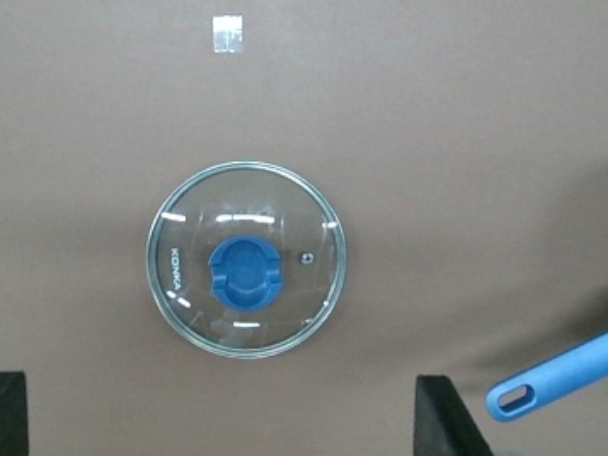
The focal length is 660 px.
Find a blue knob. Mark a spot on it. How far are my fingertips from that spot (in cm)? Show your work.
Where the fingertips would meet: pixel (224, 387), depth ≈ 16.4 cm
Blue knob: pixel (247, 279), depth ≈ 54.3 cm
Forward = object depth - fingertip depth = 54.3 - 16.4 = 37.9 cm
Right of the fingertips ≈ -0.5 cm
Down from the fingertips ≈ 5.4 cm
Straight-line distance = √(forward² + right² + down²) = √(37.9² + (-0.5)² + 5.4²) = 38.3 cm
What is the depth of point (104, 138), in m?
0.566
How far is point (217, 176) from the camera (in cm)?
56.8
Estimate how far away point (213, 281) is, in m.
0.543
